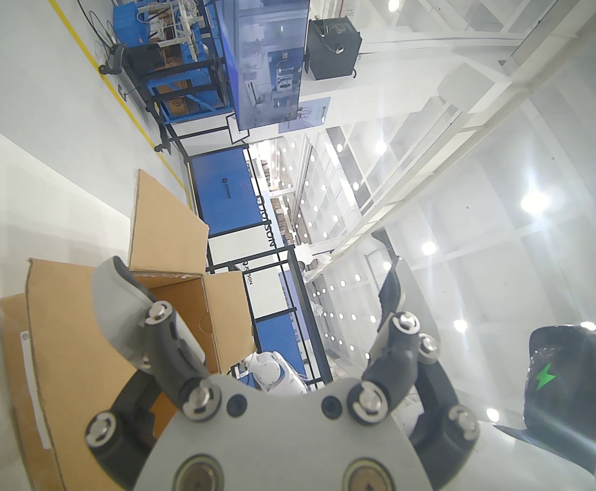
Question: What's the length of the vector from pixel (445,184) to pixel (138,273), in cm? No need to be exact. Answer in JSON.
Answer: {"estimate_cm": 579}

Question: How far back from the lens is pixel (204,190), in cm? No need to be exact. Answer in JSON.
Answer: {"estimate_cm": 343}

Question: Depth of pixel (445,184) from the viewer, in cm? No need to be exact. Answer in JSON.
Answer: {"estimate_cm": 458}

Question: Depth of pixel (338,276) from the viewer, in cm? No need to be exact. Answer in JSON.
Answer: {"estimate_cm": 700}

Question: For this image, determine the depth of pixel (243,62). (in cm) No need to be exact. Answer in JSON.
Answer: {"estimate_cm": 210}

